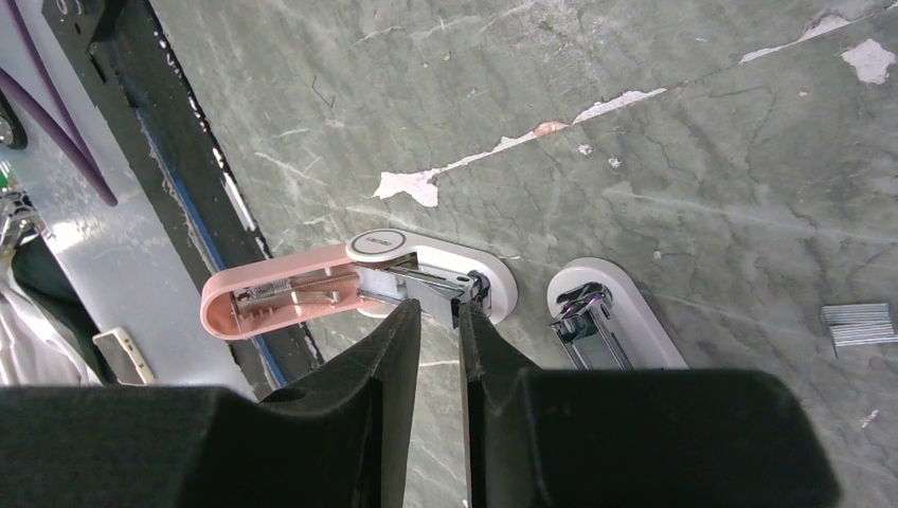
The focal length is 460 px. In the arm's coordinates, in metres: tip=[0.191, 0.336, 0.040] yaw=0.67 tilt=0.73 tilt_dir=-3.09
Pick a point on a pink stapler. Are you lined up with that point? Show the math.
Pink stapler: pixel (394, 265)
Spot straight below the gripper: (471, 286)
Gap right in the picture: about -0.029 m
Gap up in the picture: about 0.002 m
Picture right, in the arm's axes = (cos(yaw), sin(yaw)) = (cos(0.67), sin(0.67)) = (0.784, 0.621)
Picture up, in the arm's axes = (-sin(yaw), cos(yaw)) = (-0.621, 0.784)
Move = gap right * picture right + gap up * picture up = -0.029 * (0.784, 0.621) + 0.002 * (-0.621, 0.784) = (-0.024, -0.016) m
New position = tip + move = (0.191, 0.336) + (-0.024, -0.016) = (0.167, 0.320) m
Length of the move = sqrt((-0.024)^2 + (-0.016)^2) = 0.029 m
Lined up (within 0.02 m)? 0.029 >= 0.02, so no
